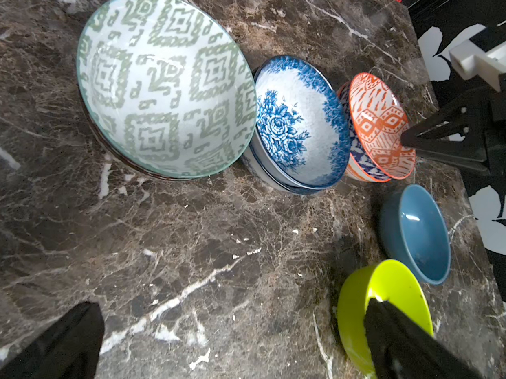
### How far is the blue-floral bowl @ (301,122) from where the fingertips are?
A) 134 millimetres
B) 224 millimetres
B) 224 millimetres

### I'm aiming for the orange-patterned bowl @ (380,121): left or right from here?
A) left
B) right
B) right

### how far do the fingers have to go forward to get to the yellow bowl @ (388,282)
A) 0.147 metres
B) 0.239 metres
A) 0.147 metres

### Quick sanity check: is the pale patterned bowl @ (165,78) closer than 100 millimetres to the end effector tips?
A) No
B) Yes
A) No

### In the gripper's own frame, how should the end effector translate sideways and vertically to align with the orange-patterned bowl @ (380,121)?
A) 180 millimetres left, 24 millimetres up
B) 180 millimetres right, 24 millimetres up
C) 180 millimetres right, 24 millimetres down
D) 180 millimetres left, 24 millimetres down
C) 180 millimetres right, 24 millimetres down

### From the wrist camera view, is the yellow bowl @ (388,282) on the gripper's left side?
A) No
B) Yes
A) No

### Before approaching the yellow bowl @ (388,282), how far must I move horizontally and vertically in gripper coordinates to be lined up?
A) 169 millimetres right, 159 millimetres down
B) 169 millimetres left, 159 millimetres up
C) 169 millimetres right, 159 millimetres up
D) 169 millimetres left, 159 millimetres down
A) 169 millimetres right, 159 millimetres down

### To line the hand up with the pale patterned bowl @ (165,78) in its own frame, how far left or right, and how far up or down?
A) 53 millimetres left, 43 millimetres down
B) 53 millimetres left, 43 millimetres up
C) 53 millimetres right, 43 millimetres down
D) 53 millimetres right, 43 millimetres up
B) 53 millimetres left, 43 millimetres up

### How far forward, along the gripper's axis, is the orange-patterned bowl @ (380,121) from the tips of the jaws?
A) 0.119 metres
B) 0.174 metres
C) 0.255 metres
C) 0.255 metres

